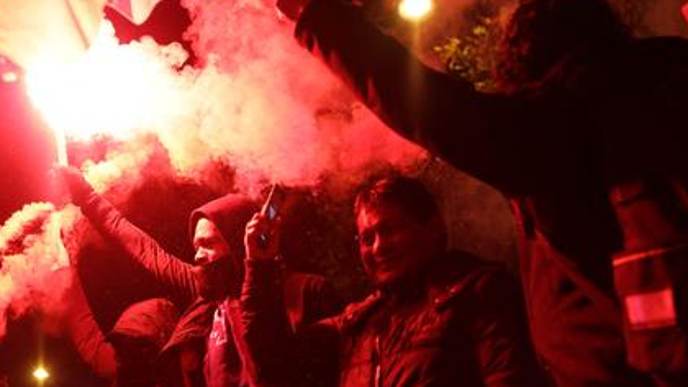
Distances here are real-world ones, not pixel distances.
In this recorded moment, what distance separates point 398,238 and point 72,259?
10.3 ft

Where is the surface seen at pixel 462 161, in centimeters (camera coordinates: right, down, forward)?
(26, -7, 168)

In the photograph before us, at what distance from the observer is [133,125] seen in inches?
247

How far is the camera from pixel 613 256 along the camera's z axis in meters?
1.63

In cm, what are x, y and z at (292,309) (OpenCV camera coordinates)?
(-29, 65, 421)

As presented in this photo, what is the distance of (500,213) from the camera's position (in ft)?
29.1

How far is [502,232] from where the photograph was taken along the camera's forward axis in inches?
350

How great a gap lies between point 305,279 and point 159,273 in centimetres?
157

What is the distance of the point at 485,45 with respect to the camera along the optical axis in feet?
24.2

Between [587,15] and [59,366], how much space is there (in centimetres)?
3806

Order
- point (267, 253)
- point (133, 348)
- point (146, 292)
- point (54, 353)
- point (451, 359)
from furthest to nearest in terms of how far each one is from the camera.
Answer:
point (54, 353)
point (146, 292)
point (133, 348)
point (267, 253)
point (451, 359)

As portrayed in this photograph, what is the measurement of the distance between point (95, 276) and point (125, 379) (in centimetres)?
308

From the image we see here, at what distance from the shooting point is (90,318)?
573 centimetres

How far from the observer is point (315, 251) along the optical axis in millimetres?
8713

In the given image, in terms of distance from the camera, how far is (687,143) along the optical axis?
1515mm

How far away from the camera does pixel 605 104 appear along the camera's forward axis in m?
1.64

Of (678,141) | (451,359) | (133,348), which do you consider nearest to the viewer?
(678,141)

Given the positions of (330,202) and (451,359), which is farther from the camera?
(330,202)

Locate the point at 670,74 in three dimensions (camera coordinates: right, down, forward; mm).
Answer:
(675, -247, 1607)

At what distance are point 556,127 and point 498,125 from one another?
0.41 feet

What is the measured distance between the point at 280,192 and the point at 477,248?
4770 mm

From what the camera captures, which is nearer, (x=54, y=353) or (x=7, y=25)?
(x=7, y=25)

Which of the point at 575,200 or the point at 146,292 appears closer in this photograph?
the point at 575,200
